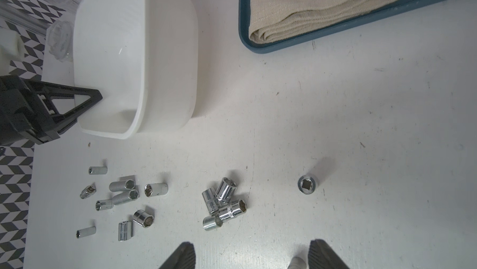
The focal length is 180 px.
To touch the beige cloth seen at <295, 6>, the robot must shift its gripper 49 mm right, 119 mm up and 138 mm forward.
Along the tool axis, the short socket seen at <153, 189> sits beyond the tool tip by 121 mm.
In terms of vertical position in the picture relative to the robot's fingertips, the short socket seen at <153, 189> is further up.
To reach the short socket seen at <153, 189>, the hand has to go left.
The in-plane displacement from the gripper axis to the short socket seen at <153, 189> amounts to 112 mm left and 67 mm down.
